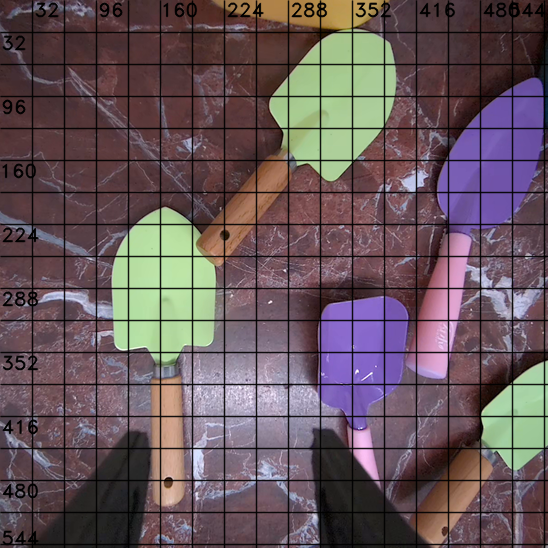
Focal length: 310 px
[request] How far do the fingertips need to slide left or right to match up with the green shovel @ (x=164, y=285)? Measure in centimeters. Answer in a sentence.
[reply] Measured left/right from the fingertips, the green shovel @ (x=164, y=285) sits 4.7 cm left.
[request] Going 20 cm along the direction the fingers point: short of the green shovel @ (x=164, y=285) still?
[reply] Nope
